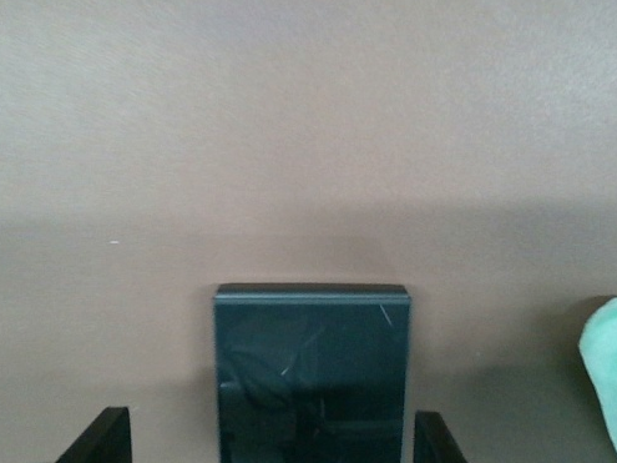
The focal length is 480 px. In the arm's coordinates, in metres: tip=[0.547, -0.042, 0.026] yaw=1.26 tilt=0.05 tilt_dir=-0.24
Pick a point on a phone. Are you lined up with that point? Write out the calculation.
Phone: at (312, 388)
Going straight down, the gripper lands at: (278, 402)
Error right in the picture ≈ 0.012 m
Error up in the picture ≈ 0.006 m
Picture right, in the arm's axes = (cos(yaw), sin(yaw)) = (cos(1.26), sin(1.26)) = (0.306, 0.952)
Picture up, in the arm's axes = (-sin(yaw), cos(yaw)) = (-0.952, 0.306)
Move = error right × picture right + error up × picture up = 0.012 × (0.306, 0.952) + 0.006 × (-0.952, 0.306) = (-0.002, 0.013) m
New position = tip + move = (0.547, -0.042) + (-0.002, 0.013) = (0.545, -0.029) m
Length of the move = √((-0.002)² + 0.013²) = 0.013 m
Lined up (within 0.02 m)? 0.013 < 0.02, so yes
